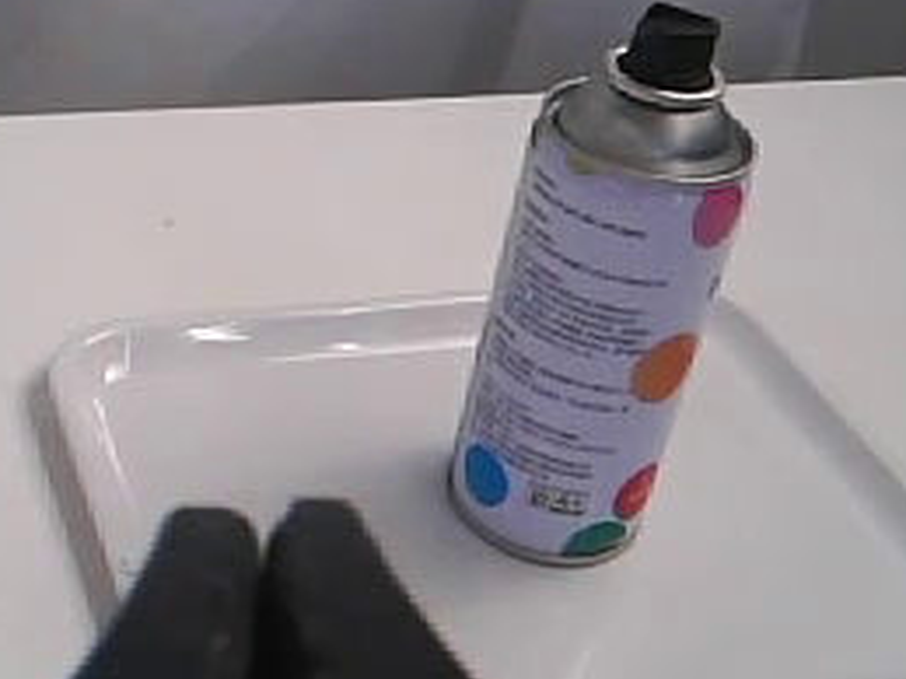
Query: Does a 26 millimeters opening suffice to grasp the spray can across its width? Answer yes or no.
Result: no
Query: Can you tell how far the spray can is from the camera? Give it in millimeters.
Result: 487 millimeters
